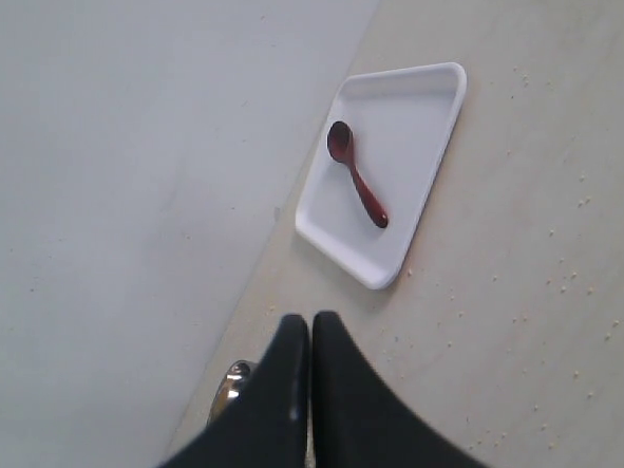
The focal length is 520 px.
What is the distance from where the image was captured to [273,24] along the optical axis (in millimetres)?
601

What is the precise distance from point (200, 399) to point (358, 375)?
0.778m

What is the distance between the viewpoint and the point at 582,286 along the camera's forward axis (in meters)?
0.273

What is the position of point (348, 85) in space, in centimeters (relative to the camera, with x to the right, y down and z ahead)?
(4.4, -17.8, 61.6)

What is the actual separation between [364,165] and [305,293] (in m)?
0.154

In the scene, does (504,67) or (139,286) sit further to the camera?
(139,286)

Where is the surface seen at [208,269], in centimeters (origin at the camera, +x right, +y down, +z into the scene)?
(-14.9, 5.2, 75.3)

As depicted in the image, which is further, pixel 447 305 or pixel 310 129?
pixel 310 129

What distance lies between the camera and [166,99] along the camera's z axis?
0.617 metres

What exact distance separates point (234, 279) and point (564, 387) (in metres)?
0.558

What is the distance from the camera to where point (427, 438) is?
0.072 m

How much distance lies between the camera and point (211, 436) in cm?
7.1

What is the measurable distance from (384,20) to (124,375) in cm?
63.3

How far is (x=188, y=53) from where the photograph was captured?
596 millimetres

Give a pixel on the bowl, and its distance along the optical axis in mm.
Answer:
(228, 386), 537 mm

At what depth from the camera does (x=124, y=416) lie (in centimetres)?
85.4

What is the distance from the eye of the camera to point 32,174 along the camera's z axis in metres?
0.624

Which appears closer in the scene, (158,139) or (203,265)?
(158,139)
